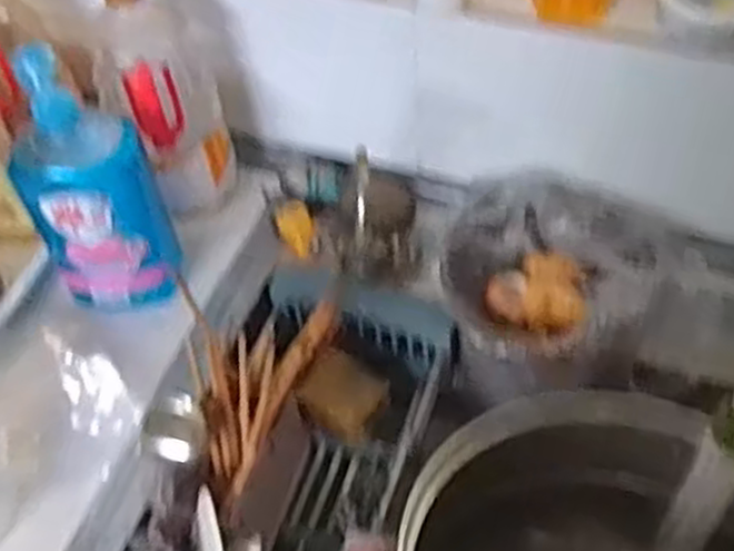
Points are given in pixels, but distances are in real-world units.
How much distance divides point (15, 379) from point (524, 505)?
527mm

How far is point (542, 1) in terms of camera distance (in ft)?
2.50

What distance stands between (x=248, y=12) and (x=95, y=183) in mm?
221

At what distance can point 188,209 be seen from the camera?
92.8 centimetres

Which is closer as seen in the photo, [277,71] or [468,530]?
[468,530]

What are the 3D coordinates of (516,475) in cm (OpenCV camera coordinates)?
(12.5, 16.3, 73.5)

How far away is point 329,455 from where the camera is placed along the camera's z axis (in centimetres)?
89.5

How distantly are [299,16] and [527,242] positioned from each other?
318mm

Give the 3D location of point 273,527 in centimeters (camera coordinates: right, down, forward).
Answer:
(-8.5, 23.0, 84.3)

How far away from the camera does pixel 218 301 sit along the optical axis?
3.053ft

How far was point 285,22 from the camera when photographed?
32.89 inches

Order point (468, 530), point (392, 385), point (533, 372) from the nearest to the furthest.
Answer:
point (468, 530), point (533, 372), point (392, 385)

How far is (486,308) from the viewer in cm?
87.0

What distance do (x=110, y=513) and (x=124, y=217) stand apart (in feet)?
0.85

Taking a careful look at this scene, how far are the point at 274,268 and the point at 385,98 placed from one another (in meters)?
0.22

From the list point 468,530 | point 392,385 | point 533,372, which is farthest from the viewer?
point 392,385

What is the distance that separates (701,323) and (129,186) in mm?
560

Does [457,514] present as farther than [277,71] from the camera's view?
No

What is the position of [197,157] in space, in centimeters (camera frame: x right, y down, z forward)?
(-17.2, -12.3, 91.0)

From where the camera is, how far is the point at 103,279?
33.94 inches

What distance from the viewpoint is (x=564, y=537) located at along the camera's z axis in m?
0.72

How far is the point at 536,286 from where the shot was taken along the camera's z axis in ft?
2.83
